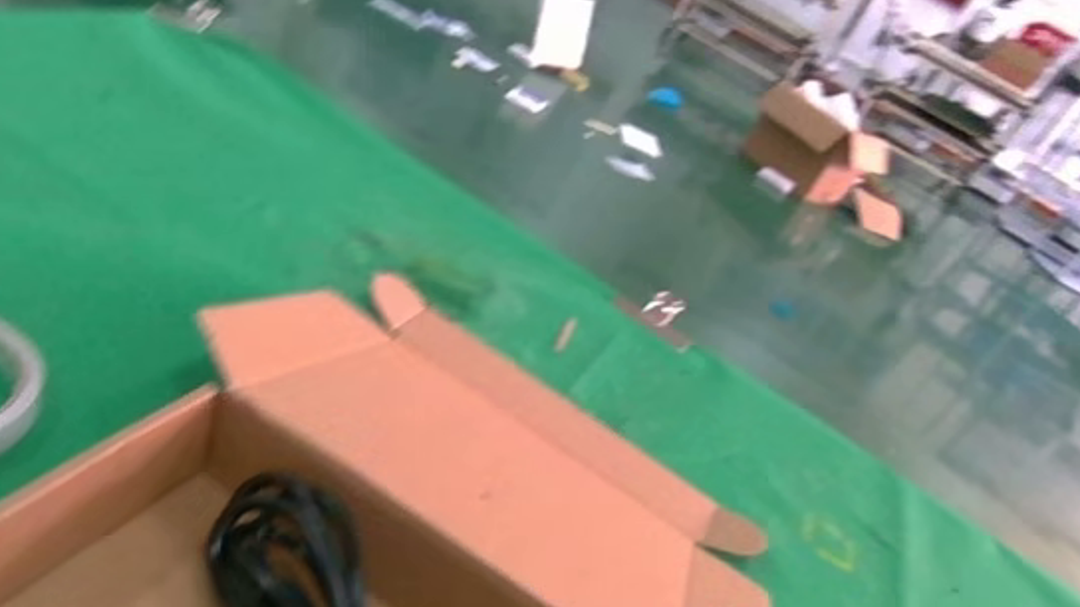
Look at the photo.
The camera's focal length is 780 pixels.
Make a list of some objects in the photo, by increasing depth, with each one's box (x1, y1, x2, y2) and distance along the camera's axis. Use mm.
1. brown cardboard box: [742, 83, 889, 204], 4000 mm
2. blue object: [647, 87, 683, 109], 4728 mm
3. red object: [1016, 22, 1076, 58], 5519 mm
4. brown cardboard box: [981, 40, 1056, 89], 5559 mm

